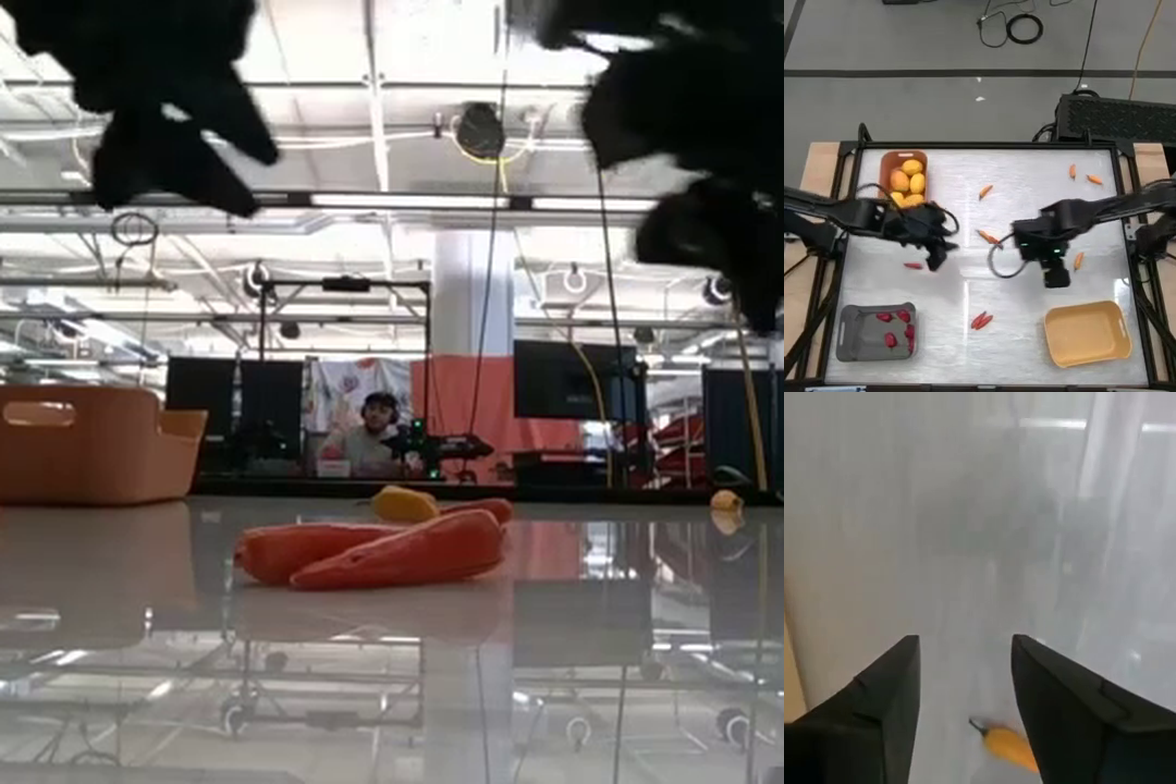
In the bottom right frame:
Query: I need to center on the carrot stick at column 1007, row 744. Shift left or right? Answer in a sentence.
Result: The lateral correction needed for the carrot stick at column 1007, row 744 is to the right.
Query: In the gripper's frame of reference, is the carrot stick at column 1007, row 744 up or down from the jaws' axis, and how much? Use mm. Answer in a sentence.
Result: To line the gripper up with the carrot stick at column 1007, row 744 in its own frame, it must move 119 mm down.
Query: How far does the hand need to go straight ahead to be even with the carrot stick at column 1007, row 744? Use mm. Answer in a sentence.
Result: Ignoring sideways offset, the carrot stick at column 1007, row 744 is ahead of the fingertips along the gripper's axis by 84 mm.
